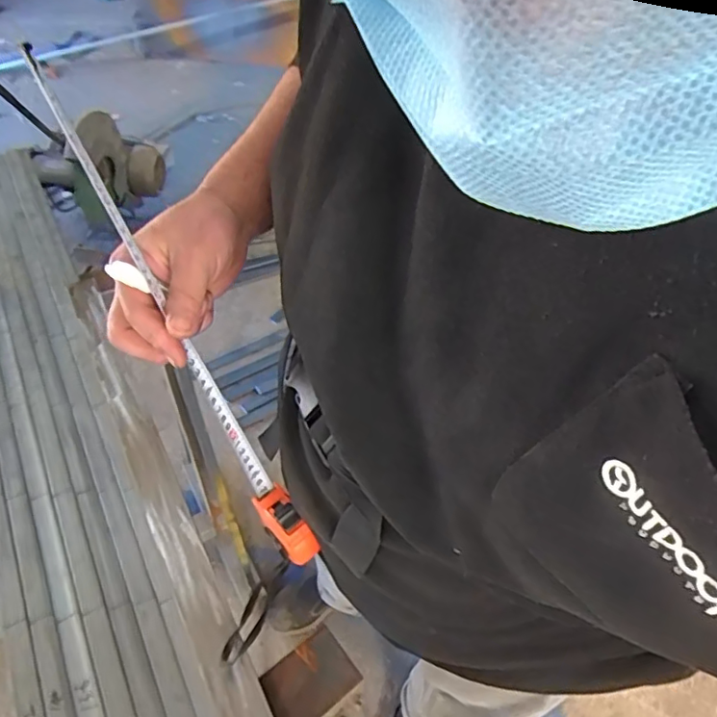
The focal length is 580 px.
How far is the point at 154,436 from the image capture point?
637 mm

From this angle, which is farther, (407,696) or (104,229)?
(104,229)

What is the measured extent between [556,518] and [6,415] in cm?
63.3

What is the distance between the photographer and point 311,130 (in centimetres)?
29.6

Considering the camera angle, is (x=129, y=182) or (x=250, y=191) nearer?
(x=250, y=191)

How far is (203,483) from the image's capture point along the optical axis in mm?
1266

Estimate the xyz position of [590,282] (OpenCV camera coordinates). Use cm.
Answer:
(8.4, -2.8, 20.8)

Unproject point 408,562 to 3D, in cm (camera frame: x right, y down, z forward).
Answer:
(3.2, 13.0, 37.0)

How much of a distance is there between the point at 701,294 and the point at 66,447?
2.050 feet

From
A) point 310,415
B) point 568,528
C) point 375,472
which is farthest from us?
point 310,415

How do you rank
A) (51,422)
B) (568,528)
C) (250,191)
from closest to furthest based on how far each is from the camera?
(568,528) < (250,191) < (51,422)

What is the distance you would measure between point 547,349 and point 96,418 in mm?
565

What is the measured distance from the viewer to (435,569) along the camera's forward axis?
1.196 feet

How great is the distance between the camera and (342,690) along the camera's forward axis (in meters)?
0.488

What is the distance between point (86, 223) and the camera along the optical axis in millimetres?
2183

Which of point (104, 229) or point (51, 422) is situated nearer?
point (51, 422)

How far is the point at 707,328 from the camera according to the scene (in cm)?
18.6

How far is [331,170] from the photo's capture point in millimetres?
289

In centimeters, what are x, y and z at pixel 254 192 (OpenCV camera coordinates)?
(-8.4, -13.3, 46.6)

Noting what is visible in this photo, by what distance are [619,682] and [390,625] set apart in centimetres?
19.0

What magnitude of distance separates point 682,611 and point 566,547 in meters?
0.047

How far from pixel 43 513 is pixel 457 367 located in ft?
1.617

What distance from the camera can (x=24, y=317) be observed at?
764mm
